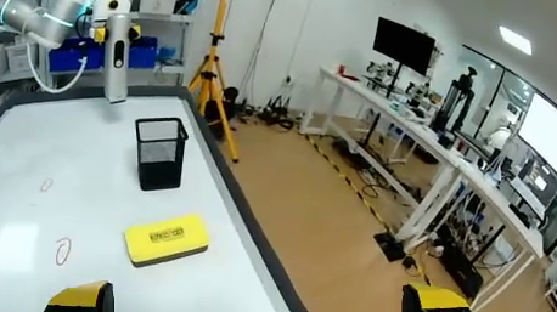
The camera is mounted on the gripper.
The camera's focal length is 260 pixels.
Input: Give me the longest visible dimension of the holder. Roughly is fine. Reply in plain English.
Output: A ruler laid along the holder would read about 119 mm.
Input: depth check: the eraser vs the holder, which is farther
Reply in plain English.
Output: As for the eraser and the holder, the farther away is the holder.
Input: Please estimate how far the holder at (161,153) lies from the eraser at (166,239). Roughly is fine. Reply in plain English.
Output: Taking depth into account, the holder and the eraser are 136 mm apart.
